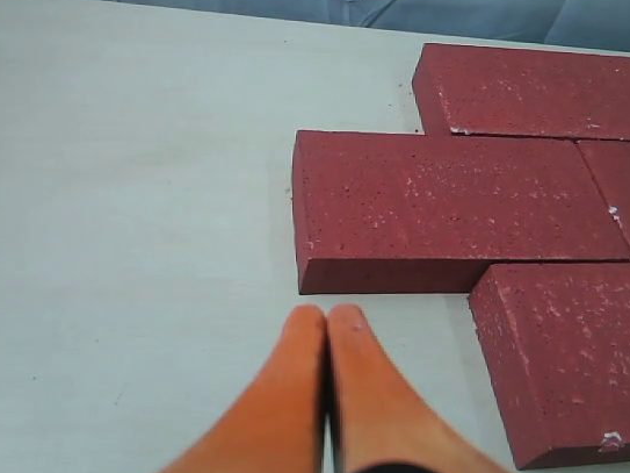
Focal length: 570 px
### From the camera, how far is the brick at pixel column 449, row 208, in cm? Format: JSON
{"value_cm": 42}

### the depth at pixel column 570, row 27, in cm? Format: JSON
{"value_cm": 66}

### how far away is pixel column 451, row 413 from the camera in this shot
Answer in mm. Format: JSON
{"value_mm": 381}

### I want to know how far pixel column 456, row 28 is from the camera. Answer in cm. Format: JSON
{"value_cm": 66}

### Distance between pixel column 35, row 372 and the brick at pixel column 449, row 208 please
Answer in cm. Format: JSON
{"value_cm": 29}

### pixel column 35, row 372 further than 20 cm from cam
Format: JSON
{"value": true}

